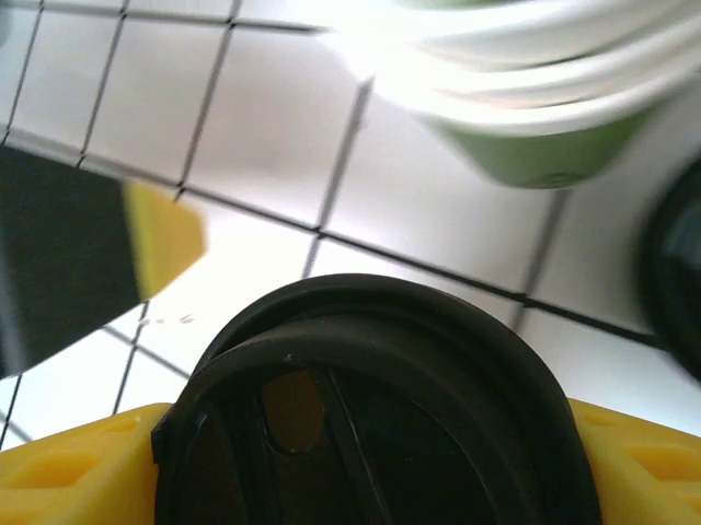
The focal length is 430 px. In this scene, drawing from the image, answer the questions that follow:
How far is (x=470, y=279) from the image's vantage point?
0.598 ft

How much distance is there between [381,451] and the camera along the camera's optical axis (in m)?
0.073

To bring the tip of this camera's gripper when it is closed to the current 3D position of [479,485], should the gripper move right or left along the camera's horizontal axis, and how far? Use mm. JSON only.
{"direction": "right", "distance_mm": 18}

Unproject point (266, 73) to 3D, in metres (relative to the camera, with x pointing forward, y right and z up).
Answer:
(0.236, -0.046, 0.106)

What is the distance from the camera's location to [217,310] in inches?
9.36

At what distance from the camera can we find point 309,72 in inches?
8.84

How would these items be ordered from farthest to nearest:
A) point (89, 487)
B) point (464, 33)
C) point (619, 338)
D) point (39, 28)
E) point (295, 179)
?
point (39, 28)
point (295, 179)
point (464, 33)
point (619, 338)
point (89, 487)

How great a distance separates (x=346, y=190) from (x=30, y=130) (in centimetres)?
27.8

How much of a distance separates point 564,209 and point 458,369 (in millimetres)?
124

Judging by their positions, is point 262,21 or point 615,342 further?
point 262,21

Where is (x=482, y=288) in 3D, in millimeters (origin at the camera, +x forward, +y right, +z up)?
(180, 55, -9)

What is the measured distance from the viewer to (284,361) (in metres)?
0.074

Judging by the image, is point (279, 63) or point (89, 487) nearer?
point (89, 487)

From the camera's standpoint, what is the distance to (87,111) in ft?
0.985

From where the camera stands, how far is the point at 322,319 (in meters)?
0.082

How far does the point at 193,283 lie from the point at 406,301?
19.4 centimetres

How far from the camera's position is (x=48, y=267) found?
109mm

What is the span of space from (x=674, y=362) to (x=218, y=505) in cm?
15.6

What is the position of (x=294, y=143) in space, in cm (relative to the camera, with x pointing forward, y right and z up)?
(22.5, -2.9, 6.4)

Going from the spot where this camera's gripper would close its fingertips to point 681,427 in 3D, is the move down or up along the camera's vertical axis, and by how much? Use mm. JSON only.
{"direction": "down", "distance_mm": 21}

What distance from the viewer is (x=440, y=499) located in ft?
0.227

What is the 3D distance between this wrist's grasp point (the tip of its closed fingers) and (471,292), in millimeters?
104

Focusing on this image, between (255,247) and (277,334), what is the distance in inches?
6.30

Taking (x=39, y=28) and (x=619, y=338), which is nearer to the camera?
(x=619, y=338)

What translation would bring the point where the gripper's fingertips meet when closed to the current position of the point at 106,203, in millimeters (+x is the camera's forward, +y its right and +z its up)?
(24, -68, 52)

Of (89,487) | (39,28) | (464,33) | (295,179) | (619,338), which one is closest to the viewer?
(89,487)

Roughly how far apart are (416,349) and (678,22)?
0.559 ft
